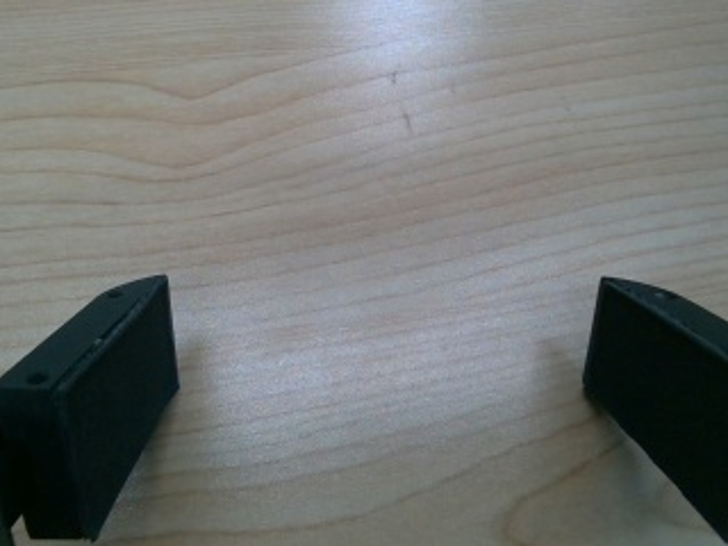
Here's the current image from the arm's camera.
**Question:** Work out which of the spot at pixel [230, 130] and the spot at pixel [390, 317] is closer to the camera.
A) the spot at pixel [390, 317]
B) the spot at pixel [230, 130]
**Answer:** A

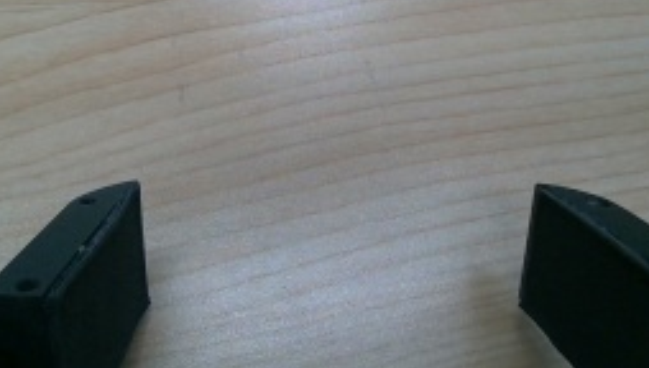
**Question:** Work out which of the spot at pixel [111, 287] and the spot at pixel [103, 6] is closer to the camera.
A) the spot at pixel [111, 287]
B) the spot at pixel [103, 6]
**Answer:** A

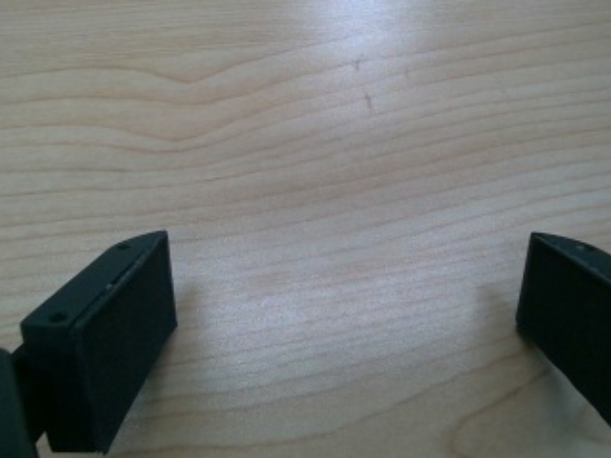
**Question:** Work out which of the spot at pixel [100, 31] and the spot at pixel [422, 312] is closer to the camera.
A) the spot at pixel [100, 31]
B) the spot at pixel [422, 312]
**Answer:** B

